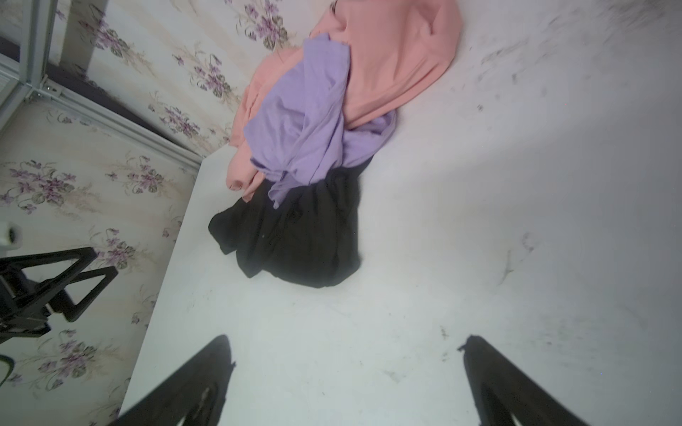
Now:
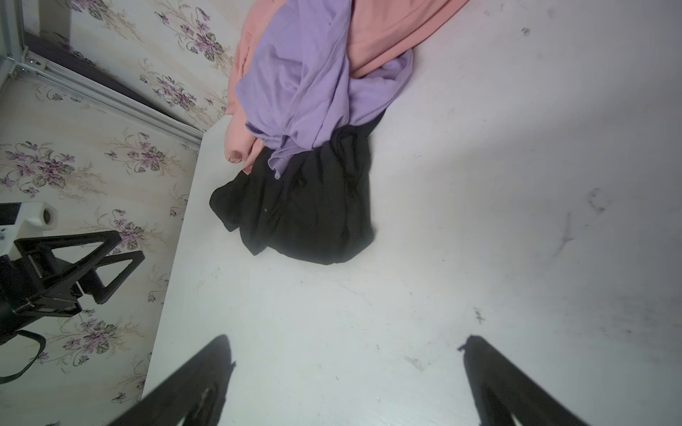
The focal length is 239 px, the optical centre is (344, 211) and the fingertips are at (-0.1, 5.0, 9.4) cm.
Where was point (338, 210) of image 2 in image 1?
[330, 240]
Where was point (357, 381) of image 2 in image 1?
[342, 394]
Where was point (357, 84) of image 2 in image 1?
[350, 135]
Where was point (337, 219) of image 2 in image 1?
[328, 248]
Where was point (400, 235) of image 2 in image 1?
[381, 263]
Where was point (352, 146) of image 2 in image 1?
[344, 185]
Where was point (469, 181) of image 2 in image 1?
[436, 221]
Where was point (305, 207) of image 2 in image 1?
[300, 235]
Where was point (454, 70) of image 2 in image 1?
[427, 131]
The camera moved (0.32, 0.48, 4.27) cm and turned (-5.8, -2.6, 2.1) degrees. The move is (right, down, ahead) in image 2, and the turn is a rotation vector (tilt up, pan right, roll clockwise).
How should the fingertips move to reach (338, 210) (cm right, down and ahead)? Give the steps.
In image 1: (330, 240)
Lens distortion: small
Corrected for the turn = (330, 240) rotated by (5.8, 2.6, -2.1) degrees = (342, 216)
Shift in y = 216 − 210 = 6 px, too small to triangulate
Depth by eye ≈ 26.5 cm
Right of the camera = (x − centre x) × depth / focal length = (338 − 344) × 26.5 / 239 = -0.7 cm
Down from the camera = (y − centre y) × depth / focal length = (210 − 211) × 26.5 / 239 = -0.1 cm
From the fingertips = (right, down, depth) − fingertips = (-0.7, -0.1, 26.5) − (-0.1, 5.0, 9.4) = (-0.6, -5.1, 17.1) cm
Would the fingertips close on that exact spot? no
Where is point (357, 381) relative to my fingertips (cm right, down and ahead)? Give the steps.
In image 1: (342, 394)
Lens distortion: small
Corrected for the turn = (342, 394) rotated by (5.8, 2.6, -2.1) degrees = (358, 358)
Shift in y = 358 − 381 = -23 px
Pixels from centre = 358 − 211 = 147 px
Depth = (focal length × move down − pixels from centre × move ahead) / shift = (239 × 0.48 − 147 × 4.27) / (-23) = (114.72 − 627.69) / (-23) = -512.97 / (-23) = 22.3 cm
Right of the camera ≈ 1.2 cm
Down from the camera ≈ 14.9 cm
From the fingertips = (right, down, depth) − fingertips = (1.2, 14.9, 22.3) − (-0.1, 5.0, 9.4) = (1.3, 9.9, 12.9) cm
Would the fingertips close on that exact spot? no
